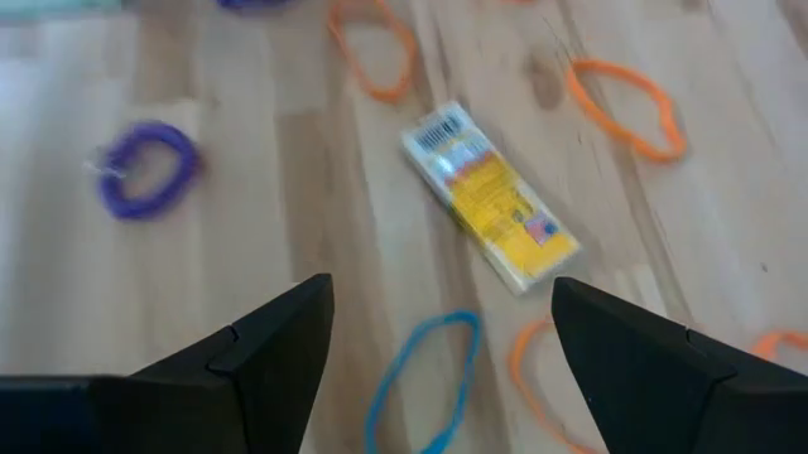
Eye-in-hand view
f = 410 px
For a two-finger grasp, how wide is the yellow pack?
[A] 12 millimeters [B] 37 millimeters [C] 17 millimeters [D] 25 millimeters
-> B
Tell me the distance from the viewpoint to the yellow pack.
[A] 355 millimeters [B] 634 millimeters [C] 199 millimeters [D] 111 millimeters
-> C
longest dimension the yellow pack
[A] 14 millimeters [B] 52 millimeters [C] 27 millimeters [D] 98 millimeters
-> D
